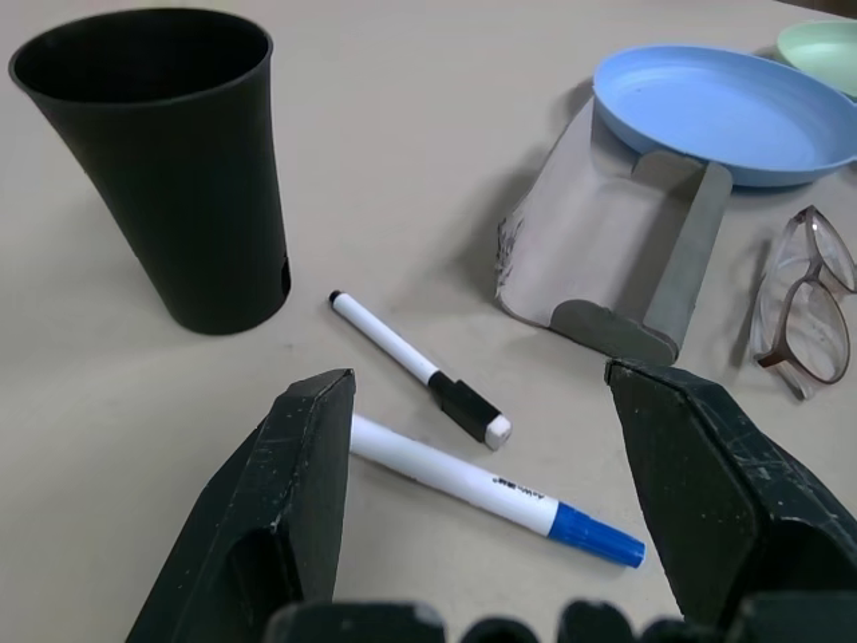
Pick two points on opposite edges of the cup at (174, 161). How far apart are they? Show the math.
True span ≈ 6.6 cm
Opposite edges: (107, 207), (269, 98)
Span in the image = sqrt((269 - 107)^2 + (207 - 98)^2) = 195 px
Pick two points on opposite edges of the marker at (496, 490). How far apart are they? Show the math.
True span ≈ 1.2 cm
Opposite edges: (488, 510), (502, 477)
Span in the image = sqrt((502 - 488)^2 + (510 - 477)^2) = 36 px
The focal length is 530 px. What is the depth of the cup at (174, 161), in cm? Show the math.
Depth = focal length * true span / span in the image = 530 * 6.6 / 195 = 17.9 cm
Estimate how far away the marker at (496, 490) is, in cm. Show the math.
Depth = focal length * true span / span in the image = 530 * 1.2 / 36 = 17.7 cm
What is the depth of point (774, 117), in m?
0.370
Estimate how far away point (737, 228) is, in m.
0.288
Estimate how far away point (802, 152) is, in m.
0.340
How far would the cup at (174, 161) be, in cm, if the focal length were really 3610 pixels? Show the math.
Depth = focal length * true span / span in the image = 3610 * 6.6 / 195 = 122.2 cm
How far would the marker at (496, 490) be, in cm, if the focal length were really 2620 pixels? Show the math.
Depth = focal length * true span / span in the image = 2620 * 1.2 / 36 = 87.3 cm
